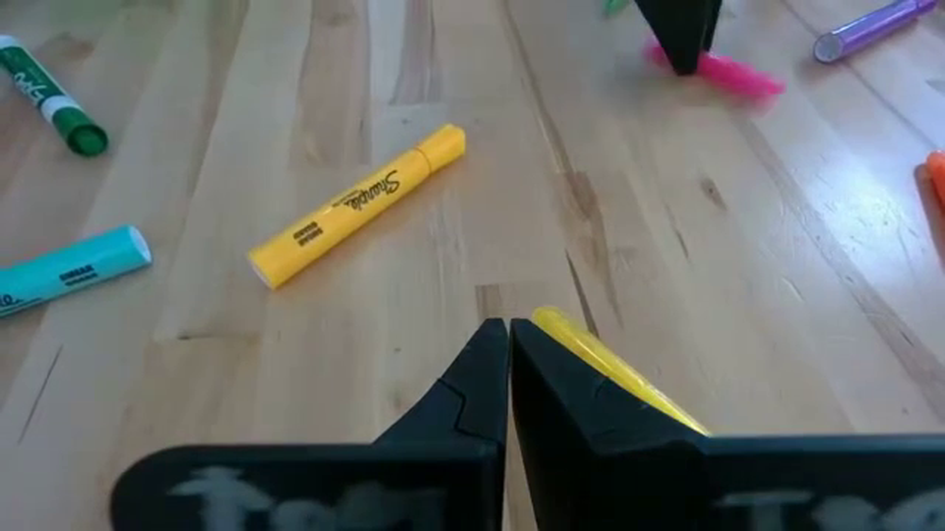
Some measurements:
**What is the real-world size of the yellow marker at (x=293, y=250) at its longest? Use a full sentence.**
Measured end to end, the yellow marker at (x=293, y=250) is approximately 120 mm.

**will need to grip the yellow marker at (x=293, y=250), how wide is it
Use a full sentence.**
A gripper closing on the yellow marker at (x=293, y=250) needs an opening of about 16 mm.

**How far does the purple marker at (x=854, y=36) lie from the point of view of this shot? Use a full sentence.**
The camera depth at the purple marker at (x=854, y=36) is 309 mm.

**From the camera, how far is the yellow marker at (x=293, y=250)? Use a full sentence.**
Measured from the camera, the yellow marker at (x=293, y=250) is 201 mm away.

